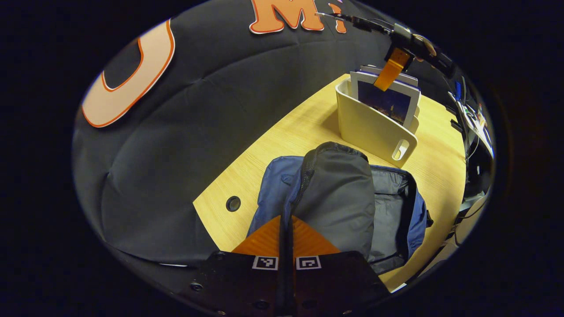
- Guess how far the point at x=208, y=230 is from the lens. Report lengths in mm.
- 382 mm.
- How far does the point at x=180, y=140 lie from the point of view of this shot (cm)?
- 28.3 cm.
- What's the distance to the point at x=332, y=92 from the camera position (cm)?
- 55.2 cm.
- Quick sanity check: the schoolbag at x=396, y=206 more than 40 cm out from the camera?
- Nope.
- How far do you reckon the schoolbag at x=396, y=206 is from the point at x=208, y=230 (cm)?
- 56.4 cm.
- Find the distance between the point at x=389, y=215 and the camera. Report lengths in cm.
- 22.9 cm.
